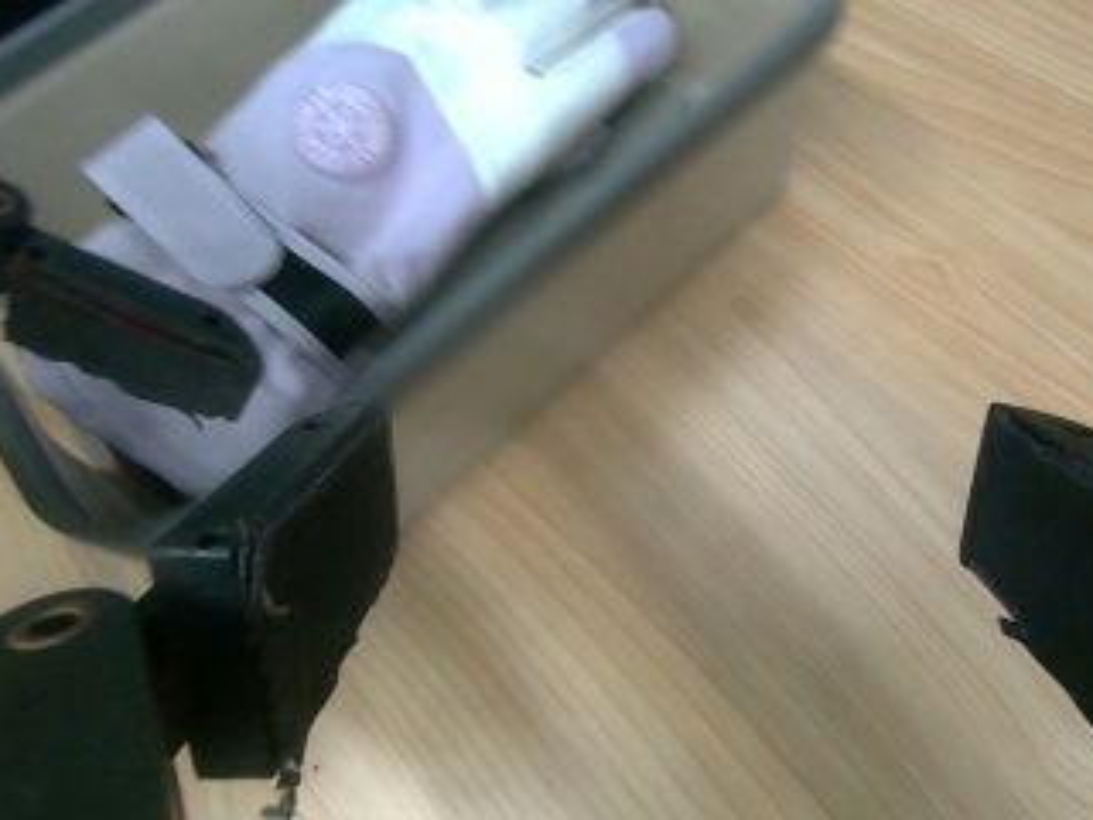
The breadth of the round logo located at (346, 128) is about 0.029 m.
